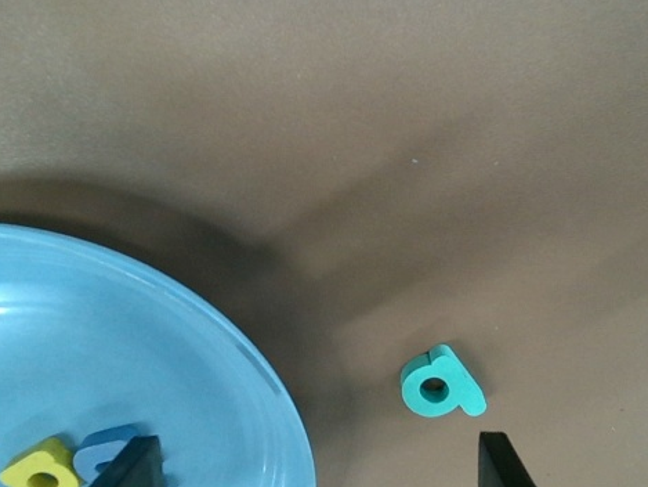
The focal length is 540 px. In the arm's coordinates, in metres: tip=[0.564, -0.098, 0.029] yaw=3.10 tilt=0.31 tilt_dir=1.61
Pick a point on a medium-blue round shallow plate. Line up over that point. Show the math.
Medium-blue round shallow plate: at (46, 335)
Spot straight below the gripper: (325, 370)
Error right in the image: about -0.096 m
Error up in the image: about 0.021 m
Image right, in the arm's axes = (cos(yaw), sin(yaw)) = (cos(3.10), sin(3.10)) = (-0.999, 0.042)
Image up, in the arm's axes = (-sin(yaw), cos(yaw)) = (-0.042, -0.999)
Move = error right * image right + error up * image up = -0.096 * (-0.999, 0.042) + 0.021 * (-0.042, -0.999) = (0.095, -0.025) m
Goal = tip + move = (0.564, -0.098) + (0.095, -0.025) = (0.659, -0.123) m
Distance to move = sqrt(0.095^2 + (-0.025)^2) = 0.098 m
Lined up to begin with (within 0.02 m)? 0.098 >= 0.02, so no
